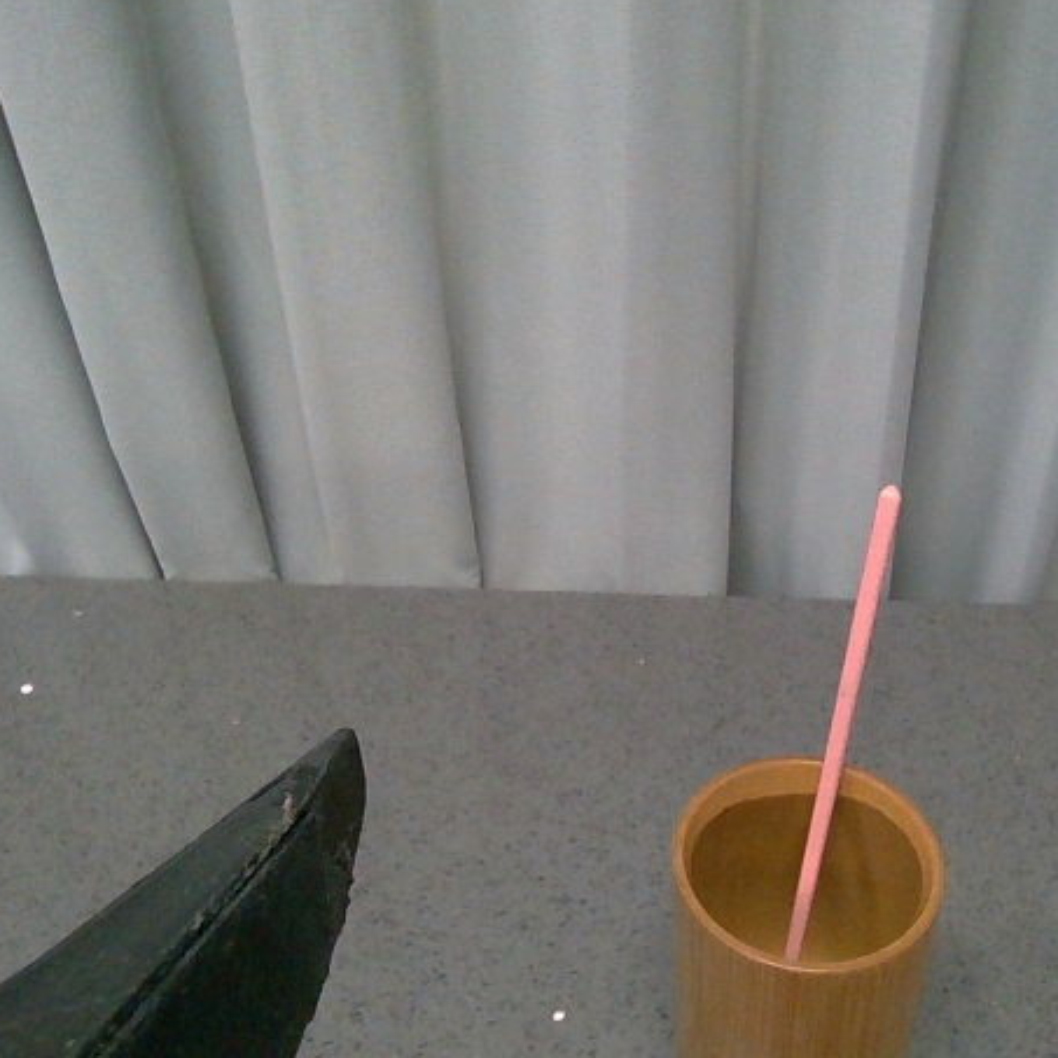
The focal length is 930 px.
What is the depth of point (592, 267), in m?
0.528
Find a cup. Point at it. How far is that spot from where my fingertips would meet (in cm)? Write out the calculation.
Where the fingertips would meet: pixel (725, 755), depth ~ 10.0 cm
Cup: pixel (820, 1024), depth ~ 26.3 cm
Ahead = object depth - fingertip depth = 26.3 - 10.0 = 16.3 cm
Right of the fingertips ~ 4.0 cm
Down from the fingertips ~ 11.4 cm
Distance = sqrt(ahead**2 + right**2 + down**2) = sqrt(16.3**2 + 4.0**2 + 11.4**2) = 20.3 cm
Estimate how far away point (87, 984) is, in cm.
6.4
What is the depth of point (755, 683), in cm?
55.6
